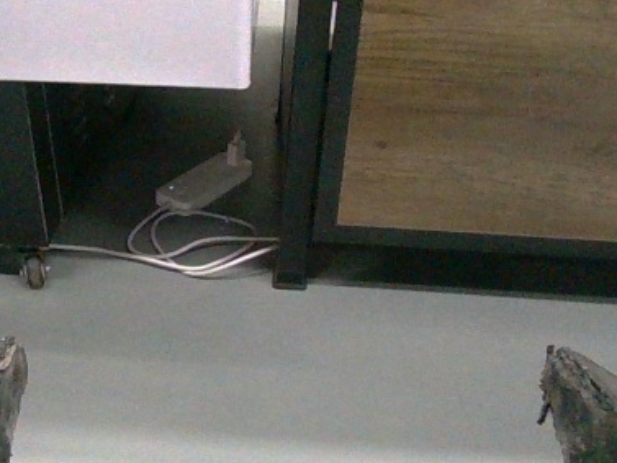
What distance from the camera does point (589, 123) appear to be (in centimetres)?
88.9

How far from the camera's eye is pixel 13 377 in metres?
0.091

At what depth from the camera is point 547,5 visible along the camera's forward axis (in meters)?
0.804

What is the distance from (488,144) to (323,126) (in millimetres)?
221

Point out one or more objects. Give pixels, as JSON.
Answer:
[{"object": "white power strip", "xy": [202, 180]}]

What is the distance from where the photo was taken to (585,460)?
95 millimetres

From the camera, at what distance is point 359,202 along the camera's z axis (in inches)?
37.12

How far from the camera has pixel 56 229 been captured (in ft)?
3.314

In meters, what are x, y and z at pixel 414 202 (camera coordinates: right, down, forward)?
(0.147, -0.041, 0.945)

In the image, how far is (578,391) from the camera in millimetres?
97

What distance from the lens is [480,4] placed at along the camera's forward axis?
0.802m

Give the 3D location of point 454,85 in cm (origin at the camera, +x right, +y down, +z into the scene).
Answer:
(18.2, -18.4, 85.3)

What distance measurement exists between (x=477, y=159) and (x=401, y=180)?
102 millimetres

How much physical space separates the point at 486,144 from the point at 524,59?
11.9 centimetres

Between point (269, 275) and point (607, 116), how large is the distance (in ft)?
1.664
